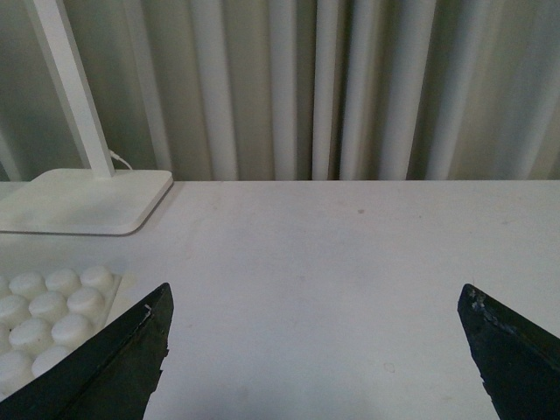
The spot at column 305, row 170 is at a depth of 599 millimetres.
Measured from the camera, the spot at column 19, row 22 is 499 millimetres away.
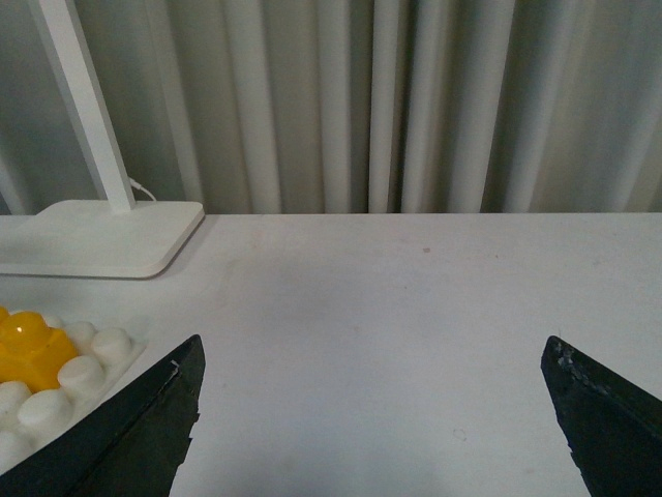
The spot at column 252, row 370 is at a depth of 323 millimetres.
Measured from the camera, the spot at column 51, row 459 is 62 millimetres away.
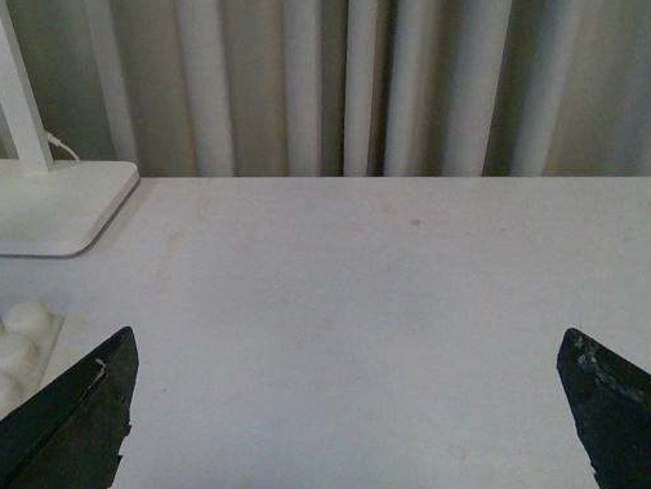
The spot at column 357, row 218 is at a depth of 484 millimetres.
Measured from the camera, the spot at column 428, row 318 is 369 millimetres away.
